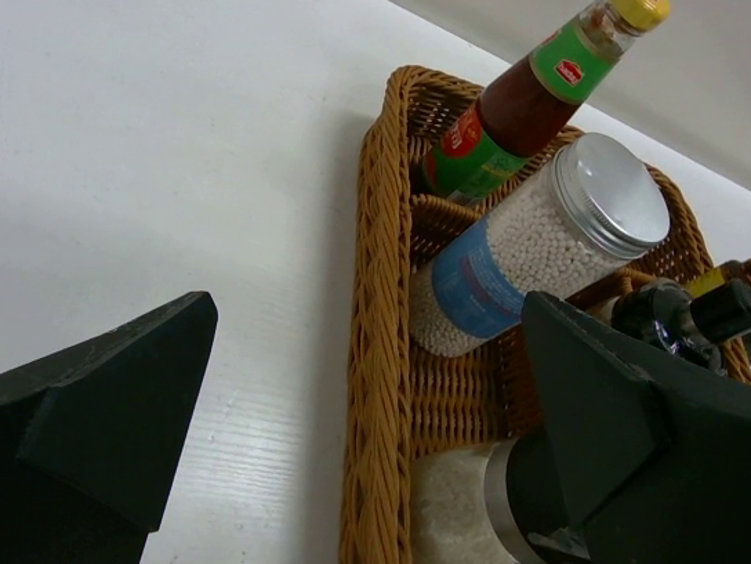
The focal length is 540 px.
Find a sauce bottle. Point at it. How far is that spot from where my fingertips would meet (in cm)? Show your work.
Where the fingertips would meet: pixel (366, 304), depth ≈ 14.9 cm
Sauce bottle: pixel (529, 104), depth ≈ 30.5 cm
Ahead = object depth - fingertip depth = 30.5 - 14.9 = 15.6 cm
Right of the fingertips ≈ 8.8 cm
Down from the fingertips ≈ -9.6 cm
Distance = √(ahead² + right² + down²) = √(15.6² + 8.8² + (-9.6)²) = 20.3 cm
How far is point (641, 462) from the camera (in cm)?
8.0
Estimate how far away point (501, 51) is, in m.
0.577
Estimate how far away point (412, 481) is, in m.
0.249
